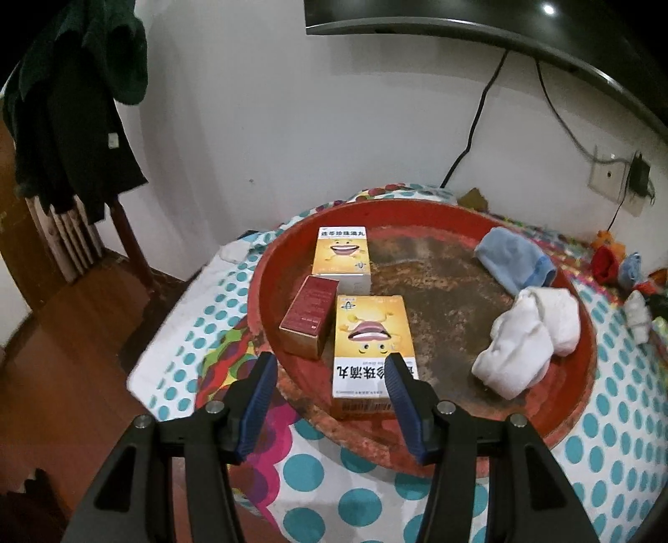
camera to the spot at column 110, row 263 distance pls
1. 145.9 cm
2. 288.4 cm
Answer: 1
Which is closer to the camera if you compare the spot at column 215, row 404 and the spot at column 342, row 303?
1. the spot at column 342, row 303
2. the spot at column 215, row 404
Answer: 2
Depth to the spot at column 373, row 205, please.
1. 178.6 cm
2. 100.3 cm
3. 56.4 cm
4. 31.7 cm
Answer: 4
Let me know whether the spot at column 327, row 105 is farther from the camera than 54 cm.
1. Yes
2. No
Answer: 2
